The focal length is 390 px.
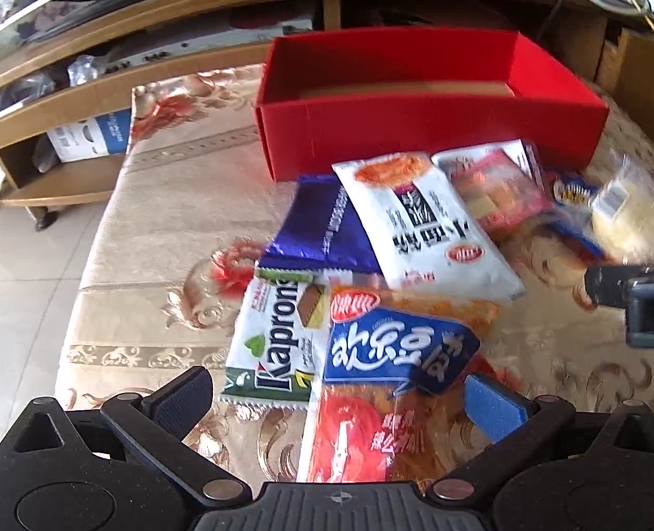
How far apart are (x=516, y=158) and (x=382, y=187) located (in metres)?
0.12

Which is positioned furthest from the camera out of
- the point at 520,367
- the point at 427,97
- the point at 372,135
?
the point at 372,135

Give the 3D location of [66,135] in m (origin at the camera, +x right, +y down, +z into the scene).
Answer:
(-0.507, -0.258, 0.606)

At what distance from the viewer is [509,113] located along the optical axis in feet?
0.83

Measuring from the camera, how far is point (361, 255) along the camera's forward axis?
0.22 metres

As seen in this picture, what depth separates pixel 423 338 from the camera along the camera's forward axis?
14.9 cm

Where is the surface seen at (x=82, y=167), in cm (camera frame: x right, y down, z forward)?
(-47.6, -19.5, 63.7)

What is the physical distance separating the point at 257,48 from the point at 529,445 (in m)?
0.47

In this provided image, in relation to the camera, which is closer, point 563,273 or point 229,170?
point 563,273

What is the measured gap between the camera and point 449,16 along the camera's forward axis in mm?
457

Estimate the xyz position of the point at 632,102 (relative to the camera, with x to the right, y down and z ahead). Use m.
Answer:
(0.443, -0.248, 0.405)

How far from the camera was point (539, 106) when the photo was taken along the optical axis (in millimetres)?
245

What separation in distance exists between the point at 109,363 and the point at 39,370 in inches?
18.69

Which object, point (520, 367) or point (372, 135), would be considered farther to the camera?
point (372, 135)

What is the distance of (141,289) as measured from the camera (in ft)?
0.79

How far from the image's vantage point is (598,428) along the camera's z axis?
0.239ft

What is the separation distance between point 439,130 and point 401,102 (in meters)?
0.04

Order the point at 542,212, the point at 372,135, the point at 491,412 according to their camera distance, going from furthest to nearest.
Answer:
the point at 372,135, the point at 542,212, the point at 491,412

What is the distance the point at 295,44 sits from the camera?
14.54 inches

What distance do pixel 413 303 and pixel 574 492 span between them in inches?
4.72

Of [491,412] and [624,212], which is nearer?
[491,412]

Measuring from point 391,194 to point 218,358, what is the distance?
13.7 centimetres

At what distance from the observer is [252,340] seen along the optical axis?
0.635ft
